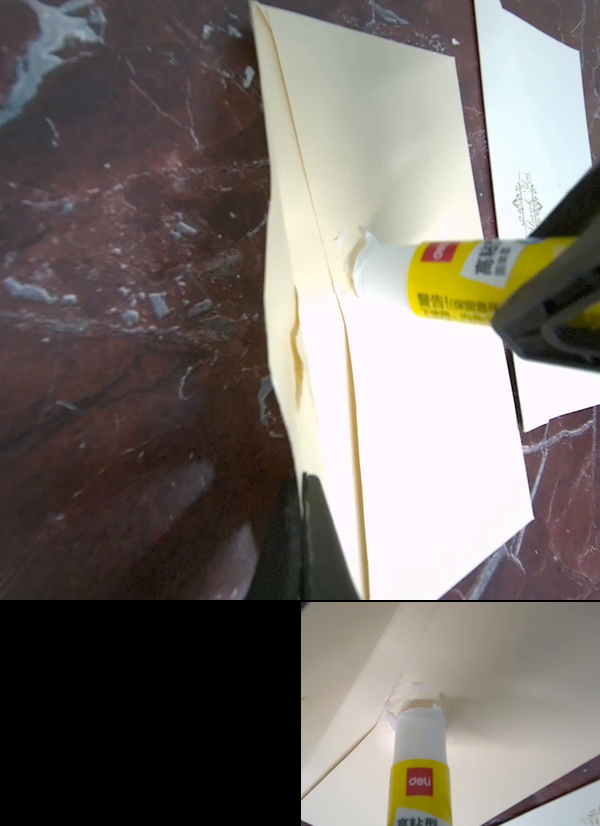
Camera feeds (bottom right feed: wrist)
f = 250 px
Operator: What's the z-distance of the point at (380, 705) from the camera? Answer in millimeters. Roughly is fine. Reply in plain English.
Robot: Measured from the camera, the point at (380, 705) is 113 mm away.
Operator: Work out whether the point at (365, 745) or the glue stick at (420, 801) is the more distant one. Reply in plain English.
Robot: Of the point at (365, 745) and the glue stick at (420, 801), the more remote from the camera is the point at (365, 745).
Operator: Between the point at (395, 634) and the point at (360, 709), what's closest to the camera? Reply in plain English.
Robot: Looking at the point at (395, 634) and the point at (360, 709), the camera sits closer to the point at (395, 634).
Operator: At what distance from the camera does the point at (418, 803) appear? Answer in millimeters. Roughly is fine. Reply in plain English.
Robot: Along the camera's viewing axis, the point at (418, 803) is 88 mm out.
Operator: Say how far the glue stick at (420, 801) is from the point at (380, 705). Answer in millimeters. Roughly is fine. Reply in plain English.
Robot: The real-world distance between the glue stick at (420, 801) and the point at (380, 705) is approximately 47 mm.
